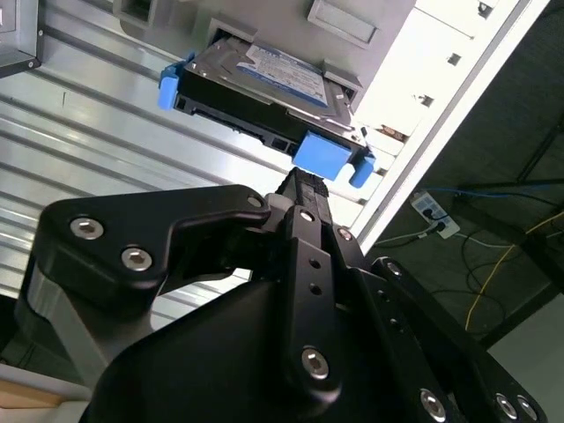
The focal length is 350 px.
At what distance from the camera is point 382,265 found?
12.0 cm

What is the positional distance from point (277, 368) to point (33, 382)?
1081 mm

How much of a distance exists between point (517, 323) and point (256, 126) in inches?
75.11

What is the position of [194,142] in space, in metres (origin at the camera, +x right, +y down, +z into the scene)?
(-0.087, -0.067, 0.353)

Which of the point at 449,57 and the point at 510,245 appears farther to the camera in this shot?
the point at 510,245

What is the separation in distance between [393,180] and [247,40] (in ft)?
0.665

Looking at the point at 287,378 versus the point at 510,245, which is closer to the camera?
the point at 287,378

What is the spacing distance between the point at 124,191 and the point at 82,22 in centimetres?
16.8

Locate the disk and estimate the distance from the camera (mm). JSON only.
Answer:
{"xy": [265, 84], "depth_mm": 196}

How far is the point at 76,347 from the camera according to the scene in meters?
0.069

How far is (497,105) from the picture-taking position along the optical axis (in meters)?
1.117

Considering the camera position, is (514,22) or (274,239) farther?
(514,22)

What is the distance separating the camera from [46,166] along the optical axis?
1.221ft

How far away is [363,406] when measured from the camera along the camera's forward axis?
0.224 feet

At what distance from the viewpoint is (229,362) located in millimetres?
66

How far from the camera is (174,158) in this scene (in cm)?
36.3

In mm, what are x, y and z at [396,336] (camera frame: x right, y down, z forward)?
(27, 30, 83)

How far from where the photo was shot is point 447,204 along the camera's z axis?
51.64 inches
